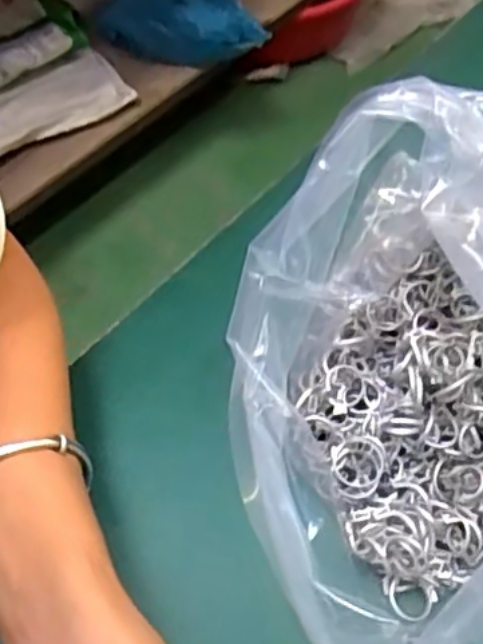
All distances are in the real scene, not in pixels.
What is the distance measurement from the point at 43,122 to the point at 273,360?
1.00 m

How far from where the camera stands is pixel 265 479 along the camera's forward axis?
1.084 feet

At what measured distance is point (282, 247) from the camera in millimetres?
350

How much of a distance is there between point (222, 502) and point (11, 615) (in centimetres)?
13.9

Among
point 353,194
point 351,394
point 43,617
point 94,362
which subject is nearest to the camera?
point 43,617

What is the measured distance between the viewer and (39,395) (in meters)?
0.33

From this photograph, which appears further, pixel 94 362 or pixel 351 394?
pixel 94 362

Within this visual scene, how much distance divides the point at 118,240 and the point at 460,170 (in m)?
1.15

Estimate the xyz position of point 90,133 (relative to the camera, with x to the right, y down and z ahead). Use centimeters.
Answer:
(-25.6, -31.5, 125.6)

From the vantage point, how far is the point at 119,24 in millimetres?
1318

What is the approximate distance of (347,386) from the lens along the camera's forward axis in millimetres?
385

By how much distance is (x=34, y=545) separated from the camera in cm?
26.8

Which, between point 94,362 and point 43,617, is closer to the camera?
point 43,617

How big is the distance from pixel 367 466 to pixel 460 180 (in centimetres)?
13.9

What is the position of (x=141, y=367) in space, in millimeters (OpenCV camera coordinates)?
(-58, 26, 423)

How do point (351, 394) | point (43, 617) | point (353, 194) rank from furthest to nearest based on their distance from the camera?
point (351, 394), point (353, 194), point (43, 617)

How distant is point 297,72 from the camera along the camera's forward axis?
160.1cm

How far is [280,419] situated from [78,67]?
1096 millimetres

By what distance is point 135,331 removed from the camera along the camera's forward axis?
43.9 cm

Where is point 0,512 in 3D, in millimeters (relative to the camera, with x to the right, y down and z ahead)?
(-95, 75, 286)

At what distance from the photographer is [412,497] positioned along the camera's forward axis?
0.36 metres

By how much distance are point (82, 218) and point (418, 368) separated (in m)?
1.16
